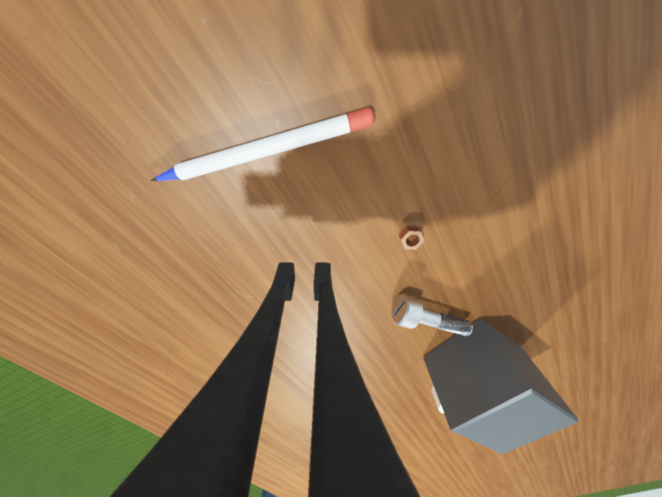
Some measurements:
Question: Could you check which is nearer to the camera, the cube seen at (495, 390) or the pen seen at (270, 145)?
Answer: The pen is closer.

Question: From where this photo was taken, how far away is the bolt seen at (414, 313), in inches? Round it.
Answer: 7 inches, roughly.

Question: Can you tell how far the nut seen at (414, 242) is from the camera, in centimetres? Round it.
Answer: Roughly 16 centimetres.

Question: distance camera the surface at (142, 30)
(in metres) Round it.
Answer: Estimated at 0.11 metres.

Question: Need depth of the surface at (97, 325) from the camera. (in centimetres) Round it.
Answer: Its depth is about 20 centimetres.

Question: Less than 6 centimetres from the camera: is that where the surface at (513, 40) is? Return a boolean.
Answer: False

